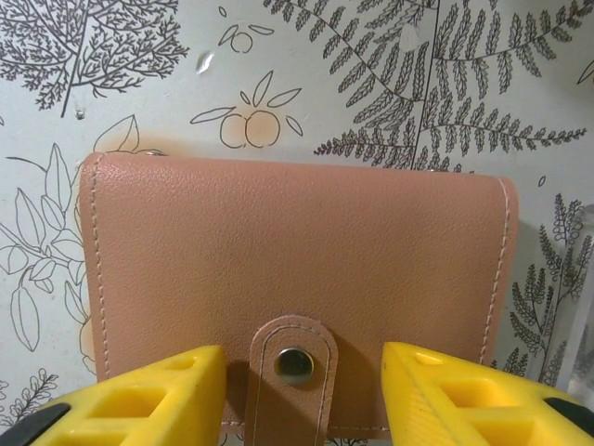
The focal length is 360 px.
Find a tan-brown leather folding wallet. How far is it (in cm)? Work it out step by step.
Pixel: (258, 259)
Edges: (90, 292), (499, 316)
Size in pixels = sqrt((499 - 90)**2 + (316 - 292)**2) = 410 px
Real size ~ 10.2 cm
Depth = focal length * real size / size in pixels = 360 * 10.2 / 410 = 9.0 cm
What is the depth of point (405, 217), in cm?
8.5
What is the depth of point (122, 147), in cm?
10.5
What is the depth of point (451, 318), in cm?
8.9
